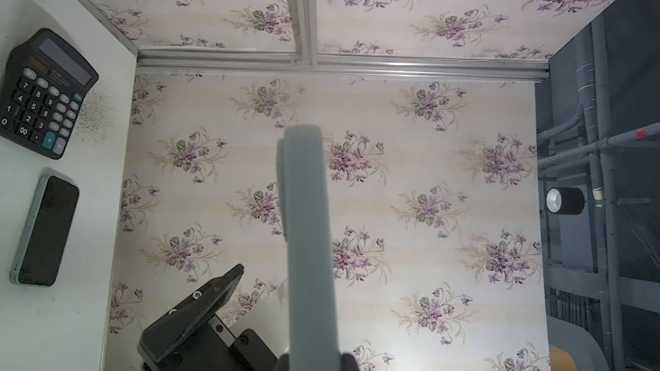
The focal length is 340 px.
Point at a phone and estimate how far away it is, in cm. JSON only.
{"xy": [56, 196], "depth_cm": 52.4}
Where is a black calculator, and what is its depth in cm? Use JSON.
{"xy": [50, 77], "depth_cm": 48.4}
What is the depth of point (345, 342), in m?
0.763
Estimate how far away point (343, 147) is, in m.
0.818
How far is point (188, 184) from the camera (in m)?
0.804
